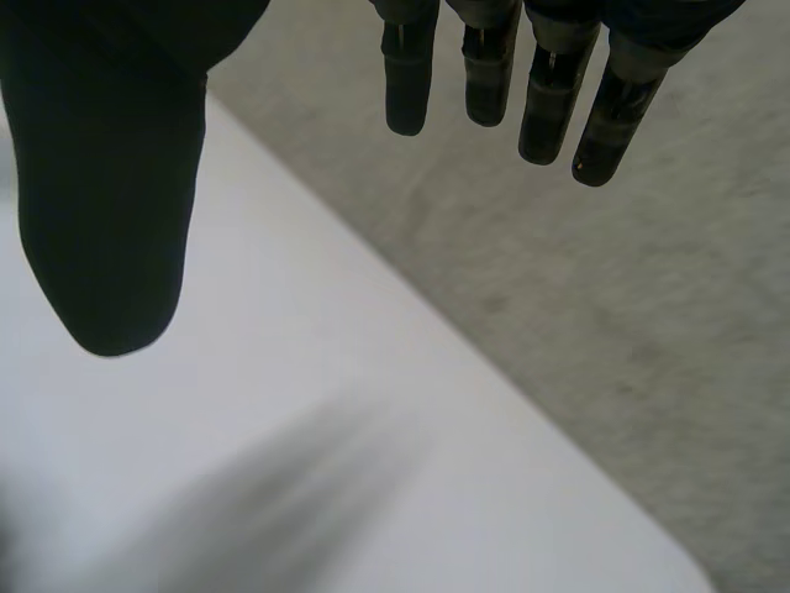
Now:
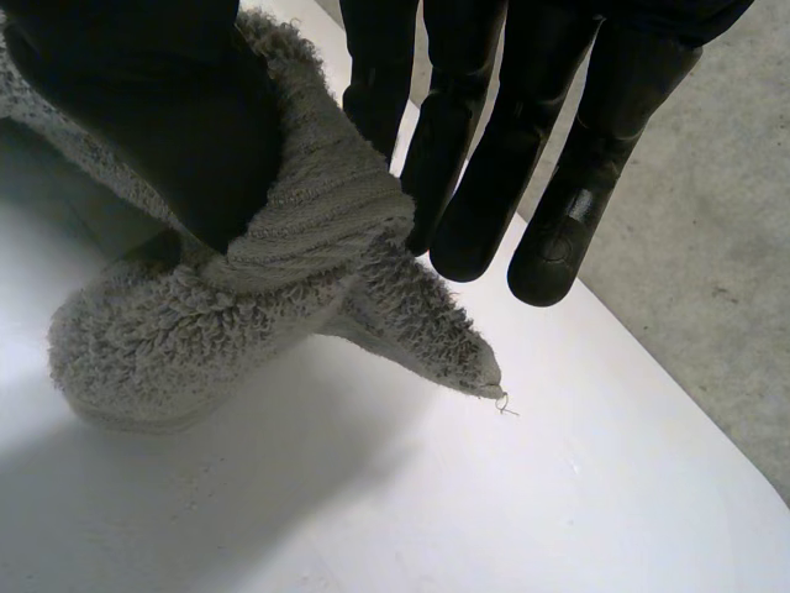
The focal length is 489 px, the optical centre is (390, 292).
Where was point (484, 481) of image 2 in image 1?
out of view
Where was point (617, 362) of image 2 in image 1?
[541, 462]
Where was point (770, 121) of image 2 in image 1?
[644, 247]
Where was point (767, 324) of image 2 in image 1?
[669, 416]
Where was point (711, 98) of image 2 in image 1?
[597, 228]
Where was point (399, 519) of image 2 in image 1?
out of view
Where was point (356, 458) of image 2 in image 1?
out of view
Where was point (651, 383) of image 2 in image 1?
[574, 477]
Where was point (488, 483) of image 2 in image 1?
out of view
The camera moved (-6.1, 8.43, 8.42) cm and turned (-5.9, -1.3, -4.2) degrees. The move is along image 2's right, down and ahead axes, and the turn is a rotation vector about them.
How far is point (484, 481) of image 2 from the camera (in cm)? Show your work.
Same point in image 1: out of view, so can't triangulate
Depth ≈ 30.3 cm
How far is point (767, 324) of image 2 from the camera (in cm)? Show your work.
Same point in image 1: (669, 416)
Lens distortion: small
Corrected for the turn = (669, 416) rotated by (5.9, 1.3, 4.2) degrees = (669, 385)
Shift in x = 669 - 767 = -98 px
Pixels from centre = 669 - 390 = 279 px
Depth = (focal length × move right - pixels from centre × move ahead) / shift = (489 × (-6.1) - 279 × 8.42) / (-98) = (-2982.9 - 2349.18) / (-98) = -5332.08 / (-98) = 54.4 cm
